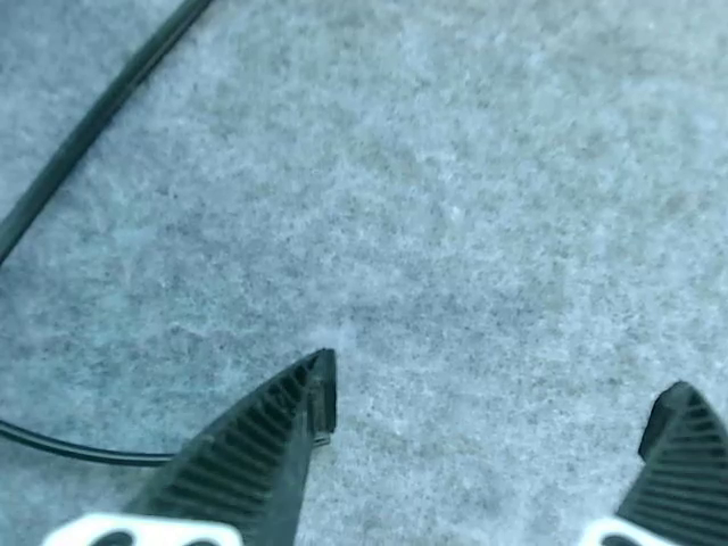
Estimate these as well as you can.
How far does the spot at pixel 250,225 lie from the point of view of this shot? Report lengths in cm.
Around 13.8 centimeters.
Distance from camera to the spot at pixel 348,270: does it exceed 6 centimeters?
yes
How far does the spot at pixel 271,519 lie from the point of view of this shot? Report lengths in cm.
Roughly 8.4 centimeters.
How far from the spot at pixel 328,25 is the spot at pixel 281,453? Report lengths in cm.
About 11.5 centimeters, straight-line.
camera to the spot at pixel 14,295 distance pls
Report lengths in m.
I'd estimate 0.132 meters.
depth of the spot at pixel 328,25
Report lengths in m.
Close to 0.146 meters.
